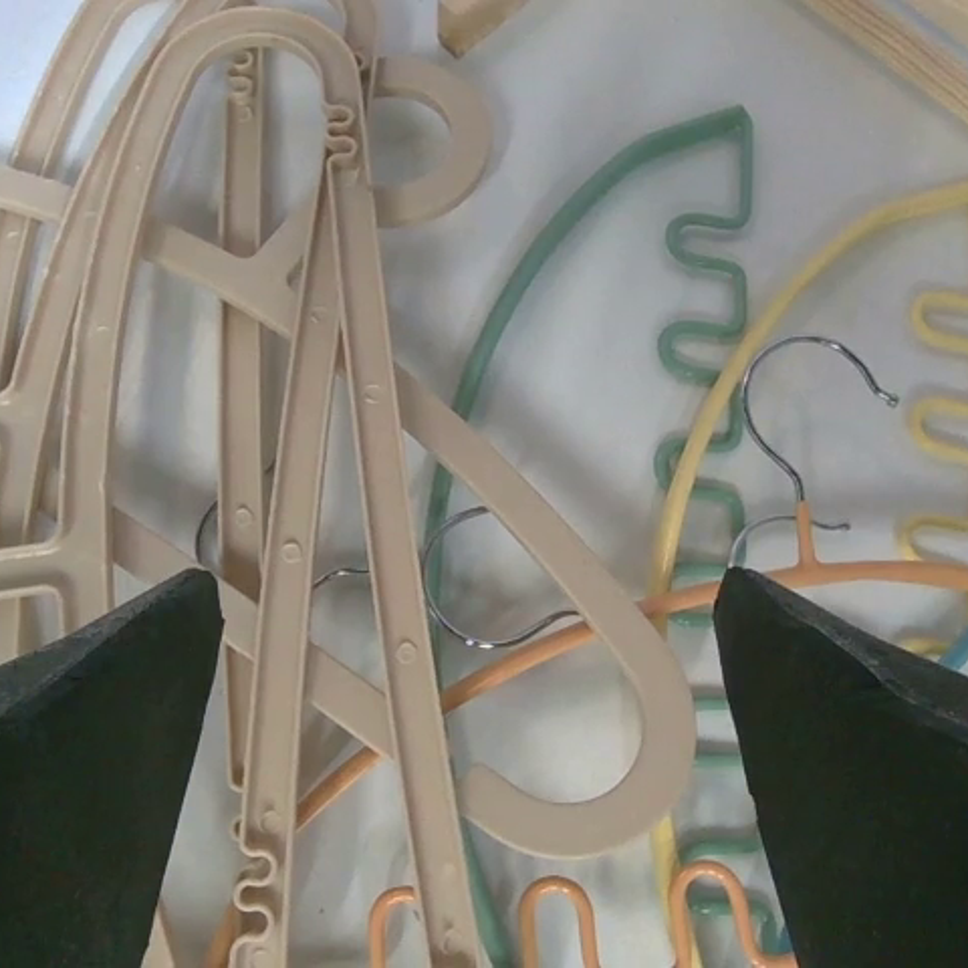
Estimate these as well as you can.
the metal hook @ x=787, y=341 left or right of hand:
right
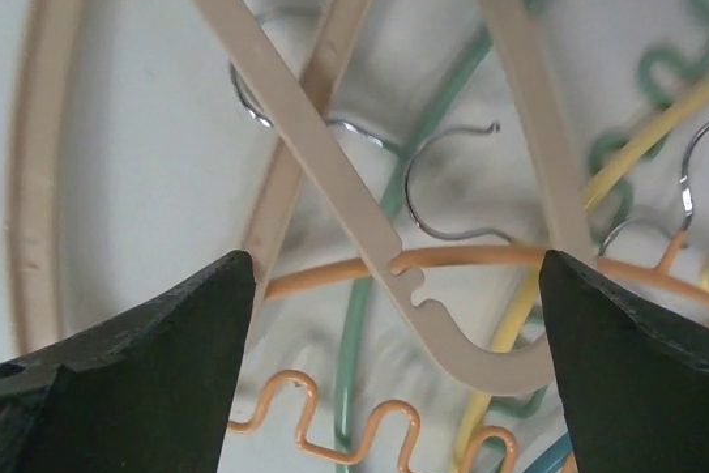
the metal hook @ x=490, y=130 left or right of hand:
right
